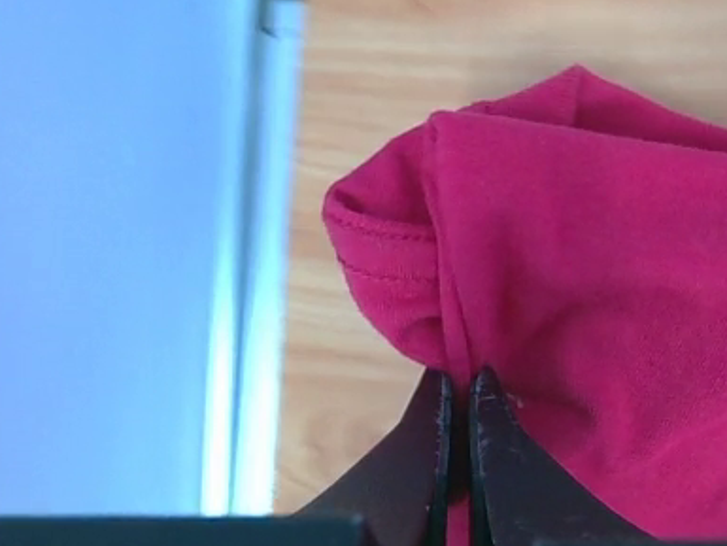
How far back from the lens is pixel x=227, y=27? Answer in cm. 24.0
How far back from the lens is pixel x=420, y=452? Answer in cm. 10.0
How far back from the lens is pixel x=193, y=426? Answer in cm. 25.1
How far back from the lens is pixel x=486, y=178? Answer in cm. 14.2
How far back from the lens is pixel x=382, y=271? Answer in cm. 14.6
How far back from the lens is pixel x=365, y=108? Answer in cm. 20.8
